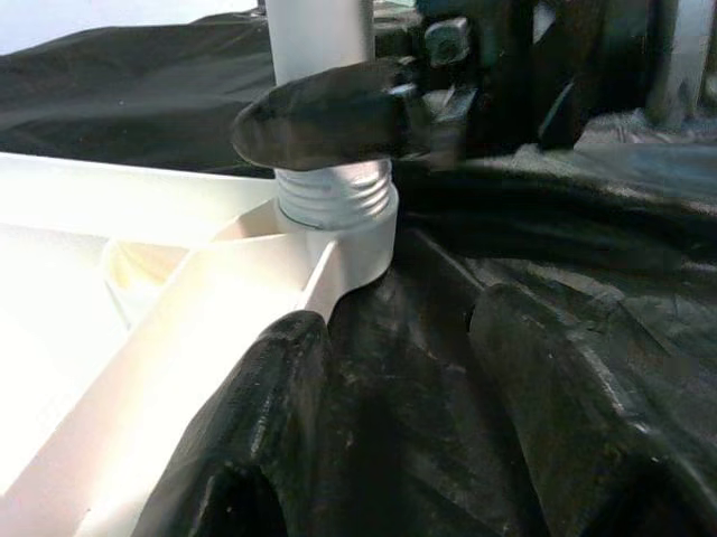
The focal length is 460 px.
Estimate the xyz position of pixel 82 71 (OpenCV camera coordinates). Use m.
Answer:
(-0.239, -0.170, 0.378)

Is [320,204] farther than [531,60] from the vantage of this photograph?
Yes

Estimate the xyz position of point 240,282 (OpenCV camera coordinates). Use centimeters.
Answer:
(-4.8, 0.5, 17.5)

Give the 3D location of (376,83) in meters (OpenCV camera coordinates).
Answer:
(0.003, -0.050, 0.121)

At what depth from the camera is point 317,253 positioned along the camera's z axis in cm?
18.0

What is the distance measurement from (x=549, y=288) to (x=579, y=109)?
0.092 m

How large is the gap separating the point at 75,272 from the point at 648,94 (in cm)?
21.0

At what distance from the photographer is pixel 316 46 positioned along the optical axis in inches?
5.43

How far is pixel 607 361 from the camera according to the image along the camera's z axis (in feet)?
0.217

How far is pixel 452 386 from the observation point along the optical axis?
154mm

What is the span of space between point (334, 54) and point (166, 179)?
0.099 m

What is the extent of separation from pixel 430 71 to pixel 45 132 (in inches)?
11.23

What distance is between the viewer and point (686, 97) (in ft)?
0.372

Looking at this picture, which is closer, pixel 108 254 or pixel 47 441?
pixel 47 441

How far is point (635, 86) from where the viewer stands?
0.382 ft

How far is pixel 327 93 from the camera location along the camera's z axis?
0.418 feet

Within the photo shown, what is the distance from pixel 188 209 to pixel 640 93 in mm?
170

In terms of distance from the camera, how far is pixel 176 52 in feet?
1.373

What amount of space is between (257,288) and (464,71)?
0.355ft

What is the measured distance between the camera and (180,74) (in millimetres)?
377

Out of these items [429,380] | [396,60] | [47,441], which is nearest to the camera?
[47,441]

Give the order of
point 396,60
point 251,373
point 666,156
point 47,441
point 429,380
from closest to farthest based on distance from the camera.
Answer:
point 251,373 < point 47,441 < point 396,60 < point 429,380 < point 666,156

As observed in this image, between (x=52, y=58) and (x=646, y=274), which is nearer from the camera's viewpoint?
(x=646, y=274)
